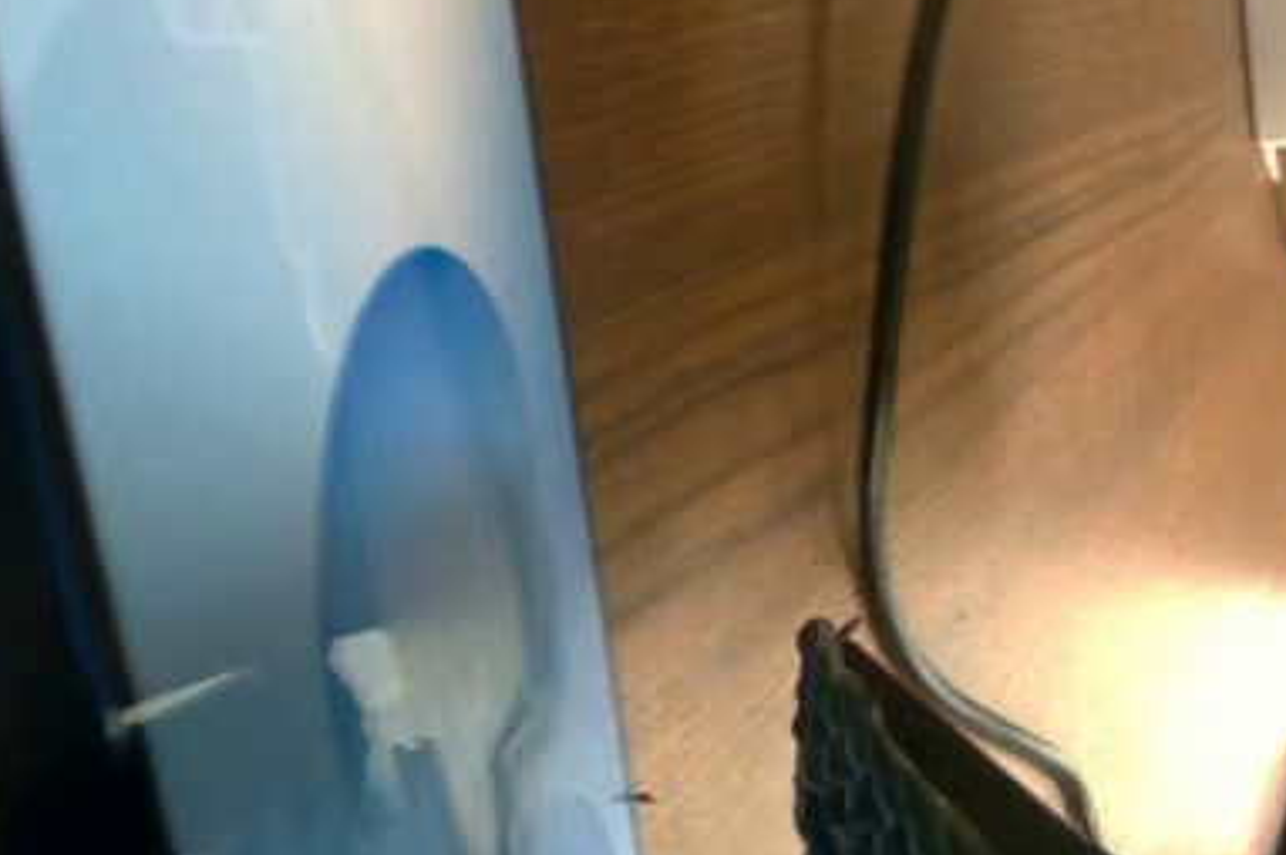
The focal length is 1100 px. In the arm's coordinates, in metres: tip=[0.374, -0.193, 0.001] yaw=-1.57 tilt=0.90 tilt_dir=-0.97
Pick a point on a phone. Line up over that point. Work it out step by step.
Phone: pixel (139, 5)
Where the gripper would land: (473, 665)
Error right in the picture ≈ -0.037 m
Error up in the picture ≈ 0.054 m
Picture right, in the arm's axes = (cos(yaw), sin(yaw)) = (cos(-1.57), sin(-1.57)) = (0.001, -1.000)
Picture up, in the arm's axes = (-sin(yaw), cos(yaw)) = (1.000, 0.001)
Move = error right * picture right + error up * picture up = -0.037 * (0.001, -1.000) + 0.054 * (1.000, 0.001) = (0.054, 0.037) m
New position = tip + move = (0.374, -0.193) + (0.054, 0.037) = (0.428, -0.156) m
Distance to move = sqrt(0.054^2 + 0.037^2) = 0.065 m
Lined up to begin with (within 0.02 m)? 0.065 >= 0.02, so no
